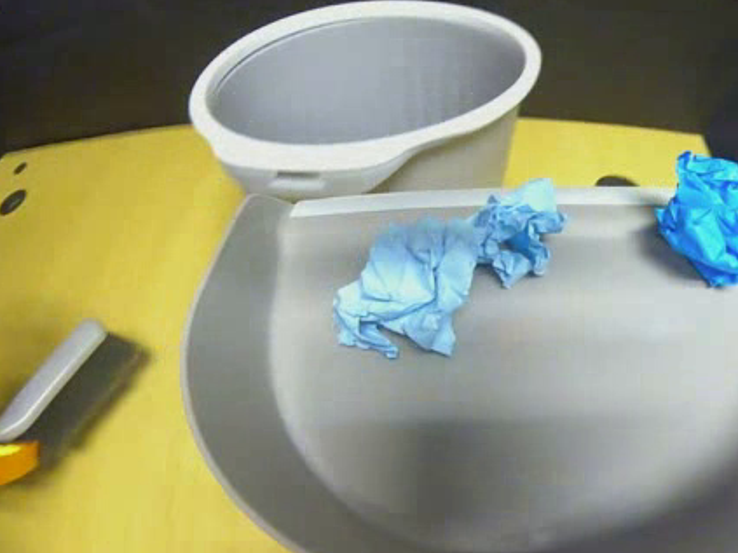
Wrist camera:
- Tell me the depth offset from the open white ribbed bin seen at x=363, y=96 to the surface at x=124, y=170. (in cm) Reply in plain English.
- My estimate is 19.6 centimeters.
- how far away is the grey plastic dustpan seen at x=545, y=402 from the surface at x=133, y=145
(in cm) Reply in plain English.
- About 70.2 centimeters, straight-line.
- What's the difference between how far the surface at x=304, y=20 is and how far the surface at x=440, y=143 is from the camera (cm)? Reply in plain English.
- The surface at x=304, y=20 is farther by 14.4 centimeters.
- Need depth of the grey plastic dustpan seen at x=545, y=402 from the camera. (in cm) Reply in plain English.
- It's about 15.8 centimeters away.
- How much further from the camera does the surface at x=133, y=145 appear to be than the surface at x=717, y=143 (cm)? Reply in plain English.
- Estimated 12.9 centimeters.
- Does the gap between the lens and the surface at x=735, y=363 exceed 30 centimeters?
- No.
